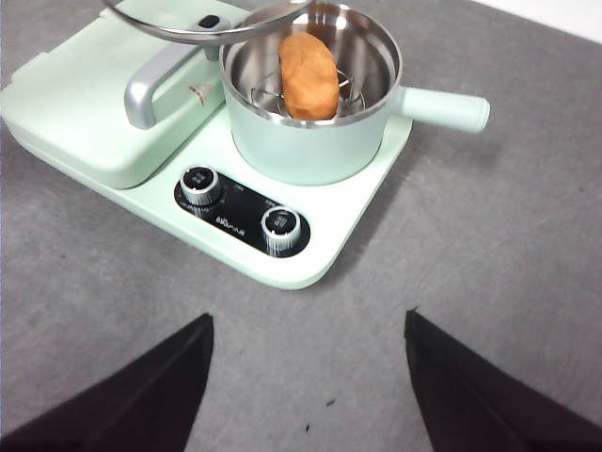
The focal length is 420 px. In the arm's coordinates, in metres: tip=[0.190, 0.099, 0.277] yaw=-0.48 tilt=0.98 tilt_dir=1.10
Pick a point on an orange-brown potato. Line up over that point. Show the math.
Orange-brown potato: at (309, 76)
Where the gripper would land: (311, 450)
Gap right in the image ~ -0.002 m
Gap up in the image ~ 0.259 m
Image right, in the arm's axes = (cos(yaw), sin(yaw)) = (cos(-0.48), sin(-0.48)) = (0.887, -0.462)
Image up, in the arm's axes = (-sin(yaw), cos(yaw)) = (0.462, 0.887)
Move = gap right * image right + gap up * image up = -0.002 * (0.887, -0.462) + 0.259 * (0.462, 0.887) = (0.118, 0.231) m
Goal = tip + move = (0.190, 0.099) + (0.118, 0.231) = (0.308, 0.330) m
Length of the move = sqrt(0.118**2 + 0.231**2) = 0.259 m
Lined up before the move (within 0.02 m)? 0.259 >= 0.02, so no
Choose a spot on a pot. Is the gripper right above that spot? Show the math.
Pot: at (310, 141)
Where the gripper would land: (311, 450)
Gap right in the image ~ -0.001 m
Gap up in the image ~ 0.207 m
Image right, in the arm's axes = (cos(yaw), sin(yaw)) = (cos(-0.48), sin(-0.48)) = (0.887, -0.462)
Image up, in the arm's axes = (-sin(yaw), cos(yaw)) = (0.462, 0.887)
Move = gap right * image right + gap up * image up = -0.001 * (0.887, -0.462) + 0.207 * (0.462, 0.887) = (0.095, 0.184) m
Goal = tip + move = (0.190, 0.099) + (0.095, 0.184) = (0.285, 0.283) m
Length of the move = sqrt(0.095**2 + 0.184**2) = 0.207 m
Lined up (within 0.02 m)? 0.207 >= 0.02, so no
